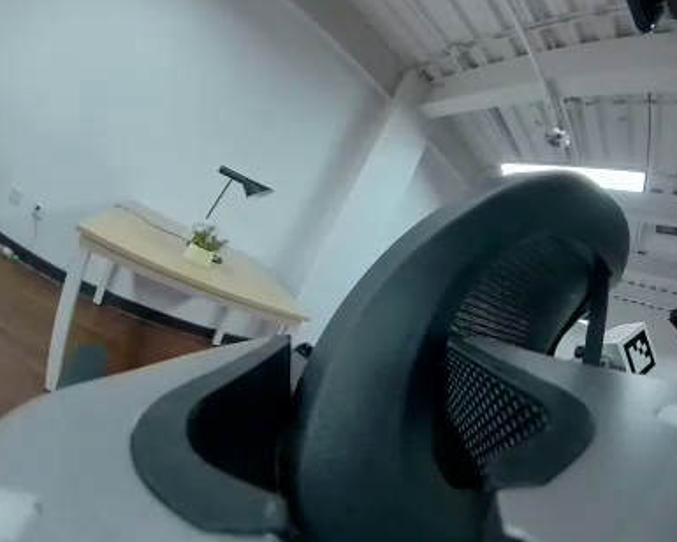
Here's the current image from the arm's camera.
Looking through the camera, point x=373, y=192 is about 2.14m away.
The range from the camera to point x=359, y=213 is 2.13m.
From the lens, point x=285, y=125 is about 1.82m away.
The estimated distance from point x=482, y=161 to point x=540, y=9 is 2.23m.
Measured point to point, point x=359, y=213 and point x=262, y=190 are 1.02m apart.
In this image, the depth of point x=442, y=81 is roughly 1.93m.
